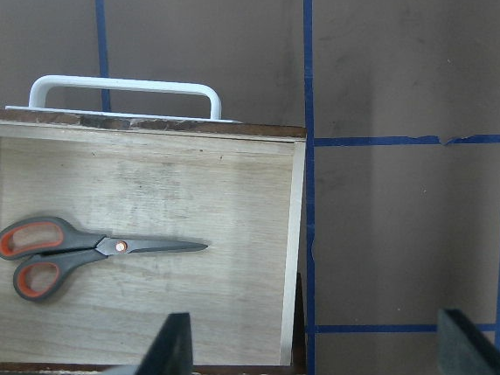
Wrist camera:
[request] How much lateral travel brings the tool tip in line with the scissors (cm)? A rough figure will do. Tell me briefly.
[reply] 22 centimetres to the left.
[request] Tell me the distance between the camera and the scissors. I need it in cm. A rough figure will do. Tell me briefly.
[reply] Depth: 37 centimetres.
